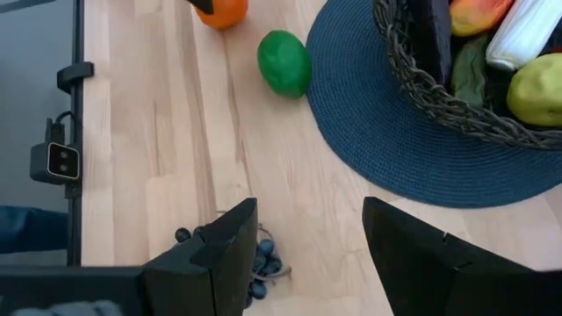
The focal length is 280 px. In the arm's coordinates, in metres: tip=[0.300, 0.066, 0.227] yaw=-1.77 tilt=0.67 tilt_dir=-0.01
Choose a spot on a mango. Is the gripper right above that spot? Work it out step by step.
Mango: at (536, 86)
Spot straight below the gripper: (320, 233)
Offset right in the picture ≈ 0.221 m
Offset up in the picture ≈ 0.140 m
Picture right, in the arm's axes = (cos(yaw), sin(yaw)) = (cos(-1.77), sin(-1.77)) = (-0.198, -0.980)
Picture up, in the arm's axes = (-sin(yaw), cos(yaw)) = (0.980, -0.198)
Move = offset right × picture right + offset up × picture up = 0.221 × (-0.198, -0.980) + 0.140 × (0.980, -0.198) = (0.093, -0.244) m
Target = tip + move = (0.300, 0.066) + (0.093, -0.244) = (0.393, -0.178) m
Distance to move = √(0.093² + (-0.244)²) = 0.261 m
Lined up (within 0.02 m)? 0.261 ≥ 0.02, so no
